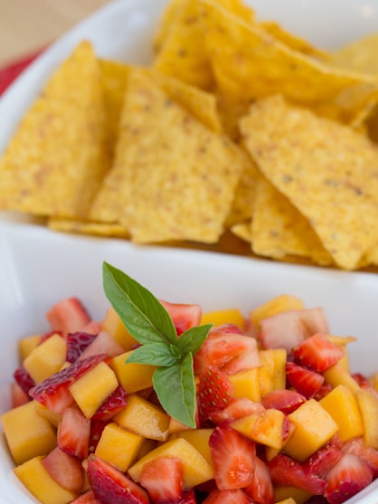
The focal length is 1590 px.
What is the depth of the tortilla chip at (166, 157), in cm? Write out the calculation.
Endpoints: (178, 103), (139, 244)
True size: about 4.3 cm
Size in the image = sqrt((178 - 139)^2 + (244 - 103)^2) = 146 px
Distance = focal length * true size / size in the image = 1590 * 4.3 / 146 = 46.8 cm
